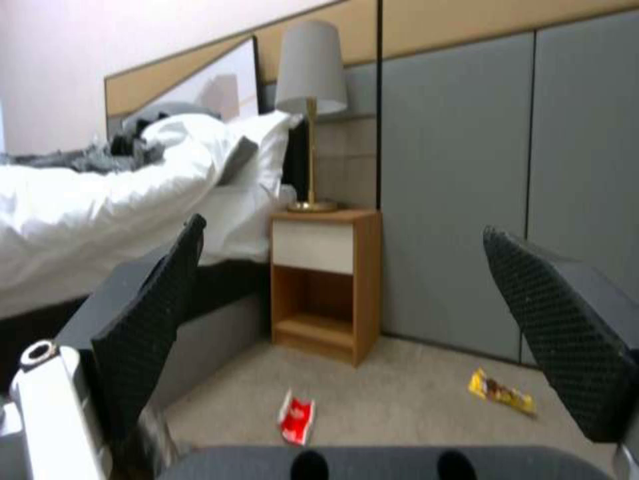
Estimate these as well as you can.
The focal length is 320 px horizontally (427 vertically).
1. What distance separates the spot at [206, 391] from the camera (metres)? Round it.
1.01 metres
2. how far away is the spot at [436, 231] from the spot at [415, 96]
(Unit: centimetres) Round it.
41 centimetres
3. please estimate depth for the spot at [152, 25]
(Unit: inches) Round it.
85 inches
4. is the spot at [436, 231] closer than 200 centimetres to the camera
Yes
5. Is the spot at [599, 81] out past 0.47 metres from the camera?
Yes
